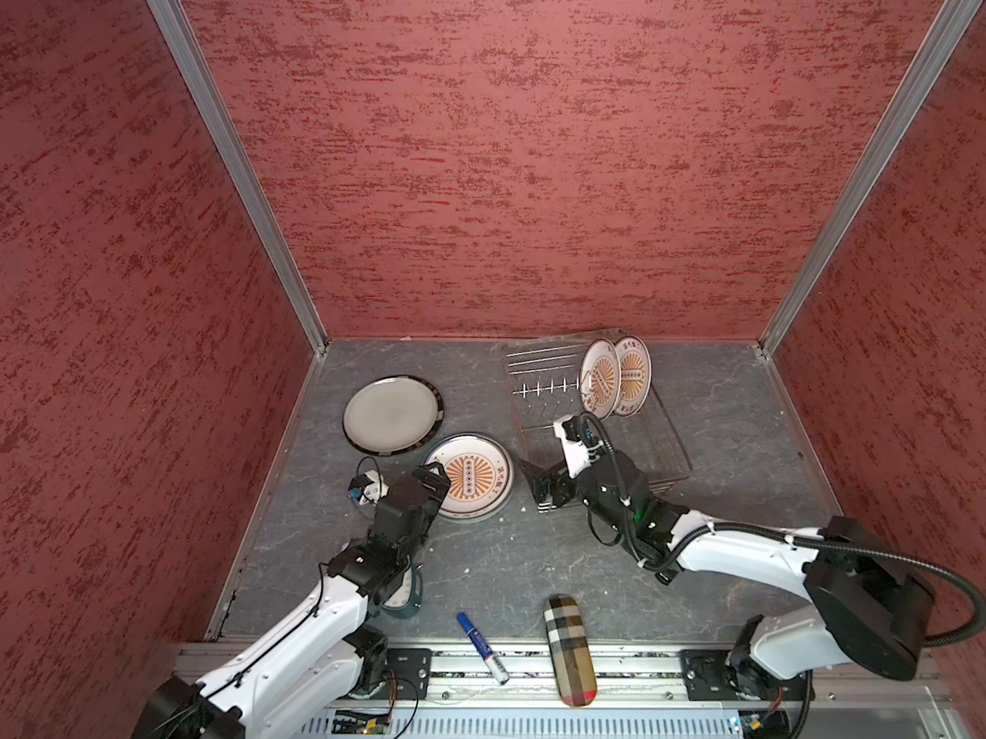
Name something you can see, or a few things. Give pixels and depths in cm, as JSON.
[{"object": "dark rimmed cream plate", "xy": [387, 415], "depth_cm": 105.6}, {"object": "white grey line plate", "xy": [396, 414], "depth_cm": 105.7}]
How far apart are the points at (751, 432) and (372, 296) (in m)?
0.963
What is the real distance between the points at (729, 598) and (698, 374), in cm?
54.8
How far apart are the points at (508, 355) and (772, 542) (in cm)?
70.4
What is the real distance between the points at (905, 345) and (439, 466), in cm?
86.0
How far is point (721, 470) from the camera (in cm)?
100.9
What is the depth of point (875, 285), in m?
0.913
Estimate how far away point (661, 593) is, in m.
0.842
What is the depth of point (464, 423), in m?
1.083
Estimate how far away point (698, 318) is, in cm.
122.9
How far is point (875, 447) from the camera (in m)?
0.912
